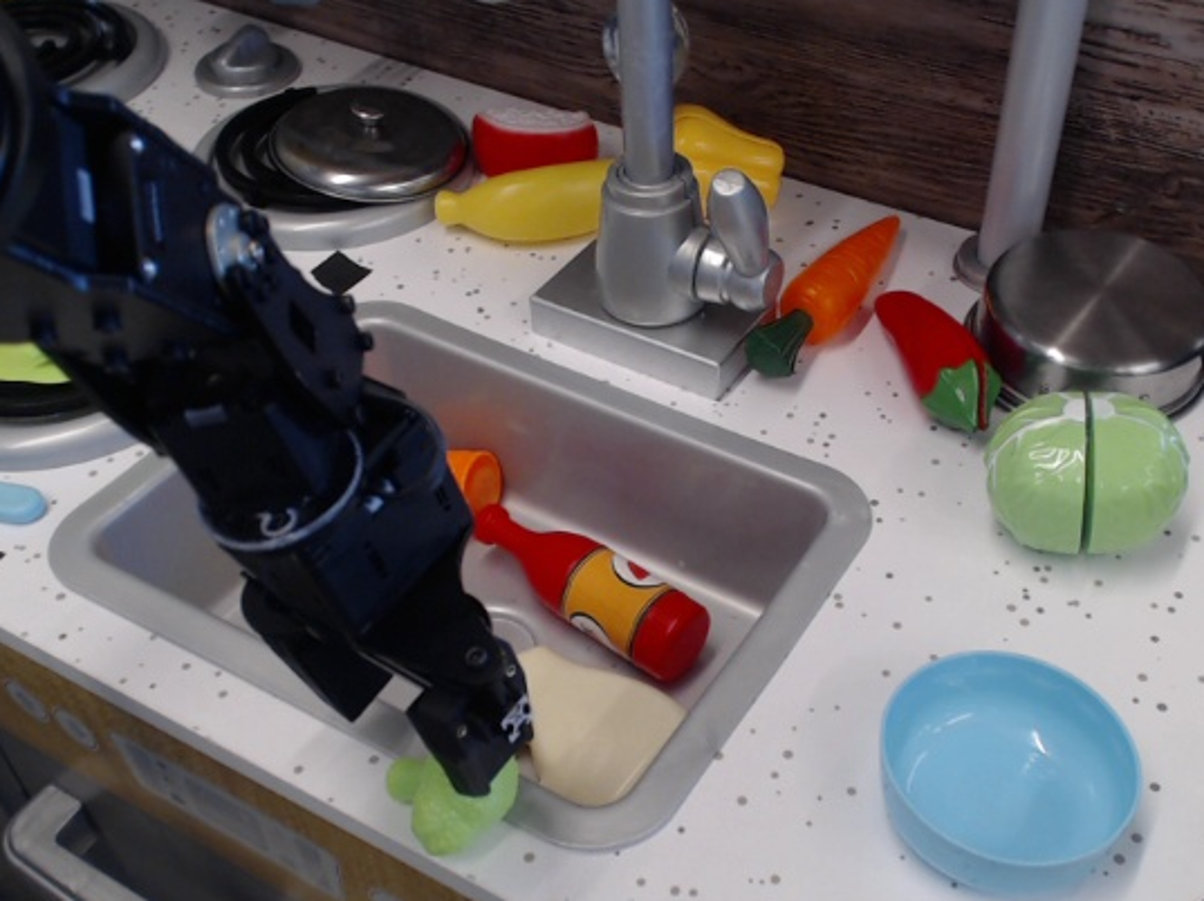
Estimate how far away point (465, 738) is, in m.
0.349
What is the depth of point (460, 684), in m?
0.340
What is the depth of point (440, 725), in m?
0.340
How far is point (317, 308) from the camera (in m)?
0.297
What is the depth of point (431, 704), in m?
0.343
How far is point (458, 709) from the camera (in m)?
0.341
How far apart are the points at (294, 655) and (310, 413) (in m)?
0.103
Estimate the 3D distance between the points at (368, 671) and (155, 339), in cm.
17.2
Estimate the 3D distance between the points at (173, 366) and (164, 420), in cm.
1.6
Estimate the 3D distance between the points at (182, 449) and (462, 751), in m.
0.107
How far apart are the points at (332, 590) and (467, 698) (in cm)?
4.4
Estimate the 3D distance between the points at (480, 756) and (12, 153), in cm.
22.1
